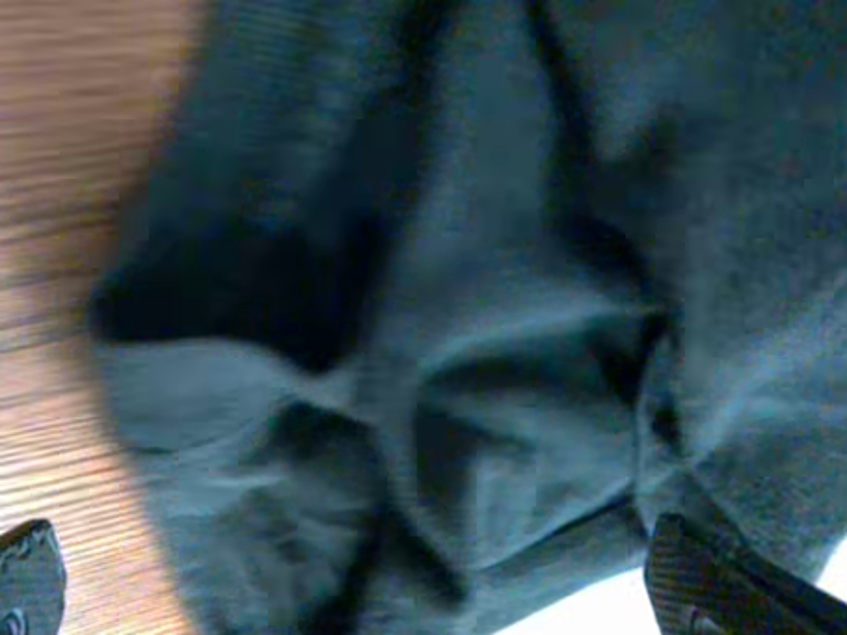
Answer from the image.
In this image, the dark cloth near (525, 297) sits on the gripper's right.
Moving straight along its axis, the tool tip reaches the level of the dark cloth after 0.04 meters.
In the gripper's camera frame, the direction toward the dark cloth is up.
